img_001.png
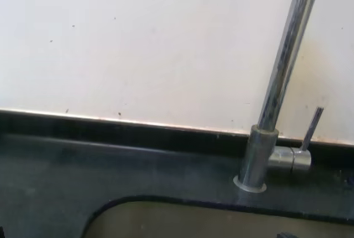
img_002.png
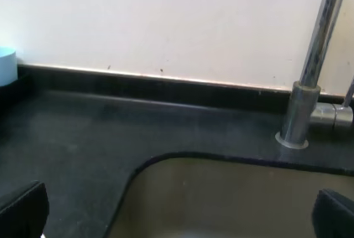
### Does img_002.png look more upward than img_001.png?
no

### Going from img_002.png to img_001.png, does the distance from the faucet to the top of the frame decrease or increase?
increase

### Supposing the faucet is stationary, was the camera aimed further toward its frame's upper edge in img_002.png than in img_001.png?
no

